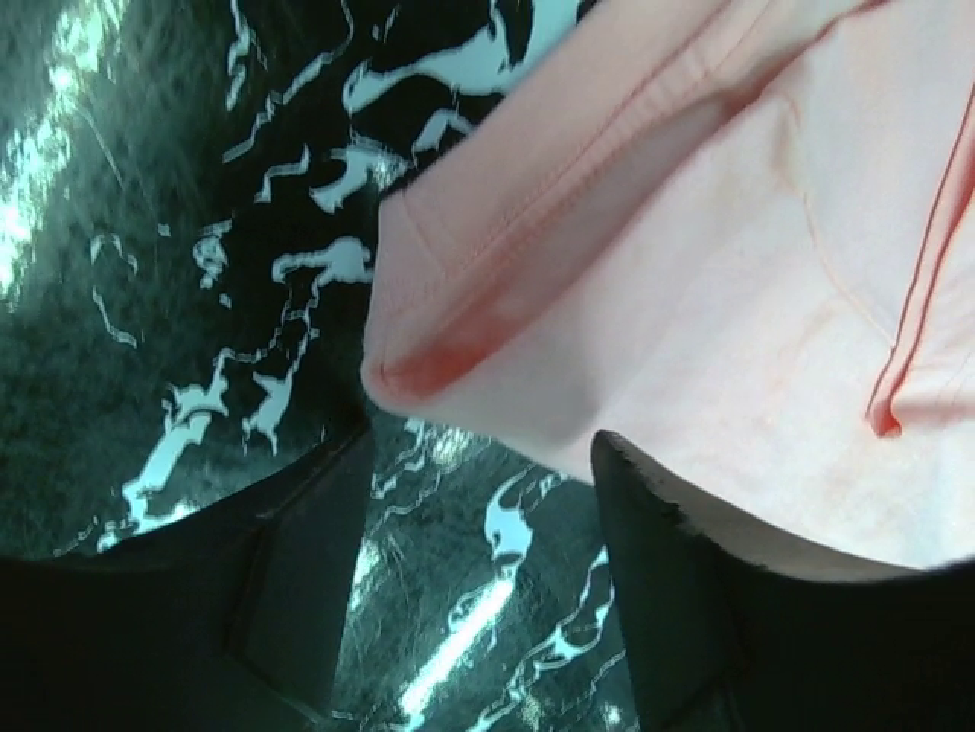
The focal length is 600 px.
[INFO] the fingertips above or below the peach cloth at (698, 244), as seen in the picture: Below
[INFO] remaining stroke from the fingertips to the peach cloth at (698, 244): 3.0 cm
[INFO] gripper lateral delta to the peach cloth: Right 5.0 cm
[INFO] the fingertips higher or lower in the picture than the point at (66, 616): Higher
